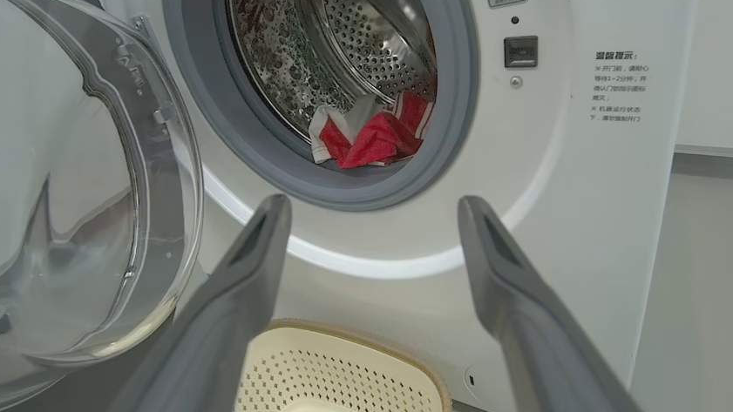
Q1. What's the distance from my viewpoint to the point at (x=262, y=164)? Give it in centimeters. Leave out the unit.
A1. 48.7

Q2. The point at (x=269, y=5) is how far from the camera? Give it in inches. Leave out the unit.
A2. 26.7

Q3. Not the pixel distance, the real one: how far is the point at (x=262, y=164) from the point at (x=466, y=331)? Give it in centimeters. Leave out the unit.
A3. 29.0

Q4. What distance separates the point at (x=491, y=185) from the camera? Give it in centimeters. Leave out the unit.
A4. 36.2

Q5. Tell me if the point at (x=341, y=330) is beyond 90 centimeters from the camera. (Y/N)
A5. N

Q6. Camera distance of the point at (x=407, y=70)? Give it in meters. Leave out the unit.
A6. 0.743

